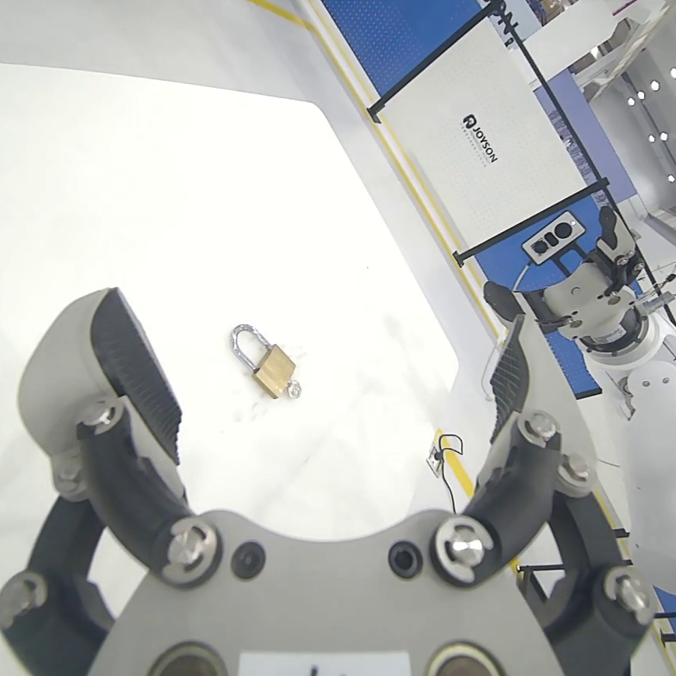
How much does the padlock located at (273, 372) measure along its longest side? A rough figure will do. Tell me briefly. Best guess, 10 cm.
